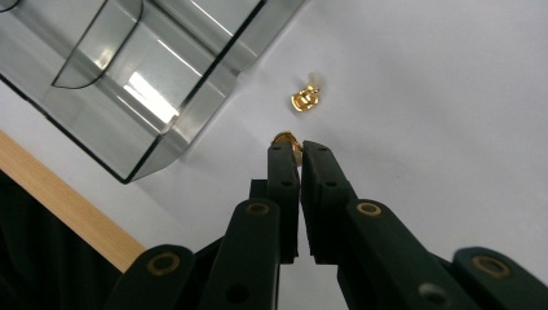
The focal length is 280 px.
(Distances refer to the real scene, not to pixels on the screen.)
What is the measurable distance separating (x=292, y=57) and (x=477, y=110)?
0.09 m

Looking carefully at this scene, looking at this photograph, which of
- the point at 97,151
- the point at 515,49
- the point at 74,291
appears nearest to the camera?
the point at 515,49

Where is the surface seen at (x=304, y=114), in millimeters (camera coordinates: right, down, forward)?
(16, -20, 142)

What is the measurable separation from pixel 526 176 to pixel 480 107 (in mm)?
41

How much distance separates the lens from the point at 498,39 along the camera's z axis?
0.420ft

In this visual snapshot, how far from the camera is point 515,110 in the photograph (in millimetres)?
132

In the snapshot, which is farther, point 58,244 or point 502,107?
point 58,244

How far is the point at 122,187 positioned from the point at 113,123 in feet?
0.12

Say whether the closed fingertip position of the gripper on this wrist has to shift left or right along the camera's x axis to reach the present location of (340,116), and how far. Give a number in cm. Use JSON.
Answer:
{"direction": "right", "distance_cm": 2.5}

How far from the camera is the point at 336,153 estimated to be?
143 millimetres

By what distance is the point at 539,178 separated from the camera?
0.443 ft

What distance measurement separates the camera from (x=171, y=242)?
16.0 centimetres

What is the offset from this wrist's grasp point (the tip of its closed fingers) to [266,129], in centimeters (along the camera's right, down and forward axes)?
(-1.2, -1.9, 3.2)

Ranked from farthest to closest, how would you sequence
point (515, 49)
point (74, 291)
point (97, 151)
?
point (74, 291) > point (97, 151) > point (515, 49)

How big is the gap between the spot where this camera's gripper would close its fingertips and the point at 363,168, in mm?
48

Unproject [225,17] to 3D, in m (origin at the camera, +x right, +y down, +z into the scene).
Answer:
(-0.024, -0.068, 0.138)

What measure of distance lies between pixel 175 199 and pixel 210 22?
9.5 centimetres

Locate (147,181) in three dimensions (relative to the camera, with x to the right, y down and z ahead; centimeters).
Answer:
(-7.0, 1.5, 15.6)

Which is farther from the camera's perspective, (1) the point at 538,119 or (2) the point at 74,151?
(2) the point at 74,151

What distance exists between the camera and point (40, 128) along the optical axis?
158 mm

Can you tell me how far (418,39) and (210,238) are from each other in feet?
0.48

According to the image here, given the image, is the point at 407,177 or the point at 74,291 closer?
the point at 407,177

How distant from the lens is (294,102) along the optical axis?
137mm

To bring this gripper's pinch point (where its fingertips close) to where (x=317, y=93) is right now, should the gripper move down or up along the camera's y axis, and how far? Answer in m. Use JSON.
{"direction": "up", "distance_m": 0.036}

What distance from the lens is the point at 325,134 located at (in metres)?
0.14

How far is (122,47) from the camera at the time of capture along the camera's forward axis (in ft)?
0.47

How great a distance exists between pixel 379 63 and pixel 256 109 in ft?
0.21
